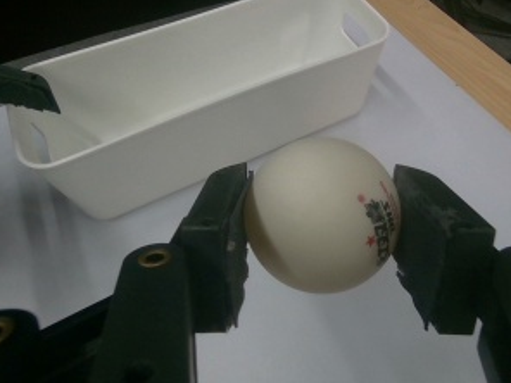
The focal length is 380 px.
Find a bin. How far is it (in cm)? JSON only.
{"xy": [202, 90], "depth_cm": 36.0}
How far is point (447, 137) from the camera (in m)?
0.35
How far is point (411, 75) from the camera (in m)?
0.40
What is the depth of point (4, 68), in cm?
20.8
